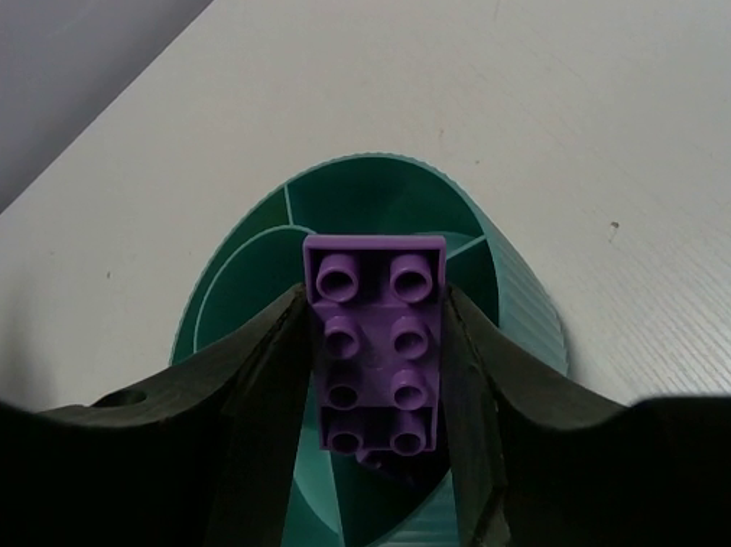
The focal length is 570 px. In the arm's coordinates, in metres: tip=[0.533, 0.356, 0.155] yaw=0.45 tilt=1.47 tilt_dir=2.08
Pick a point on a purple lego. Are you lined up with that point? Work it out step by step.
Purple lego: at (376, 342)
Where the gripper would land if it went straight down: (376, 298)
Offset right in the image ≈ 0.002 m
Offset up in the image ≈ -0.013 m
Image right, in the arm's axes = (cos(yaw), sin(yaw)) = (cos(0.45), sin(0.45)) = (0.900, 0.435)
Image up, in the arm's axes = (-sin(yaw), cos(yaw)) = (-0.435, 0.900)
Move = offset right * image right + offset up * image up = 0.002 * (0.900, 0.435) + (-0.013) * (-0.435, 0.900) = (0.007, -0.011) m
Target = tip + move = (0.533, 0.356) + (0.007, -0.011) = (0.540, 0.345) m
Distance to move = sqrt(0.007^2 + (-0.011)^2) = 0.013 m
Lined up (within 0.02 m)? 0.013 < 0.02, so yes
